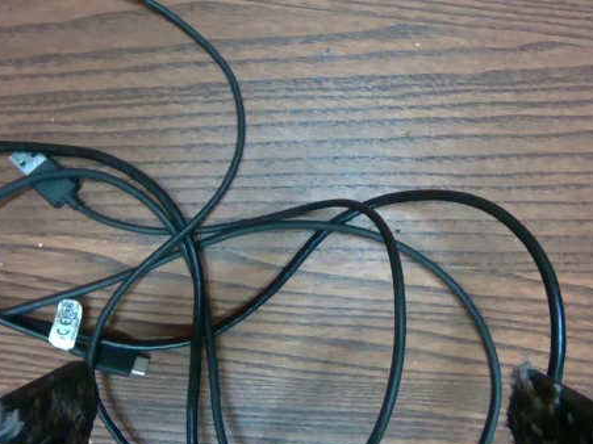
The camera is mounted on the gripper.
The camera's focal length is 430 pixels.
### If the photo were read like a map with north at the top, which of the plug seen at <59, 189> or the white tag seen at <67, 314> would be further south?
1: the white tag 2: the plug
1

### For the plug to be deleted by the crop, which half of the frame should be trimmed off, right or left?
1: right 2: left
2

